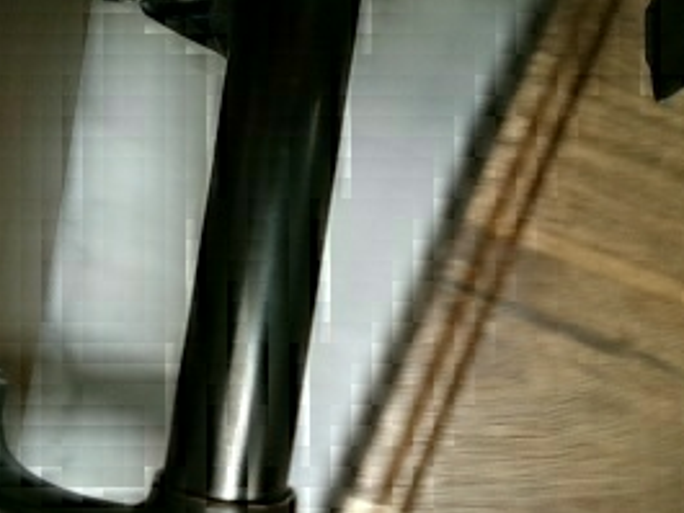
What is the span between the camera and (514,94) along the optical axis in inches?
8.07

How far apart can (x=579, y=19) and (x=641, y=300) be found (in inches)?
2.87

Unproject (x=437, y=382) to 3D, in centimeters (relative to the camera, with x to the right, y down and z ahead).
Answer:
(2.4, 3.2, 20.2)

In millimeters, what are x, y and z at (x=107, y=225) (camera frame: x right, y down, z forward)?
(-62, -8, 207)

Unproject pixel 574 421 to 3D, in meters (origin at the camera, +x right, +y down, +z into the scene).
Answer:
(0.057, 0.041, 0.204)

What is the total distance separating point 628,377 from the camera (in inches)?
8.09

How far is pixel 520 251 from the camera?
0.667 feet

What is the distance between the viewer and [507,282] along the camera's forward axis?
203mm

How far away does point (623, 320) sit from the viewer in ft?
0.67

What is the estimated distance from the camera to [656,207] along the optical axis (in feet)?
0.68

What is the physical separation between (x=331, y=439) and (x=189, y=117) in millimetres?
94

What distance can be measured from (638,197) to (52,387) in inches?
6.23

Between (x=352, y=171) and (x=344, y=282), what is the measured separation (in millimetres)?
30

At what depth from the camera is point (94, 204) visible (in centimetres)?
20.7

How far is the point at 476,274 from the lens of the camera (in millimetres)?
203

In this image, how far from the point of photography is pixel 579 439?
0.20m

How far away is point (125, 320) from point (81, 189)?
0.04m

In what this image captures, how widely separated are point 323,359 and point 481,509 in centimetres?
5.3
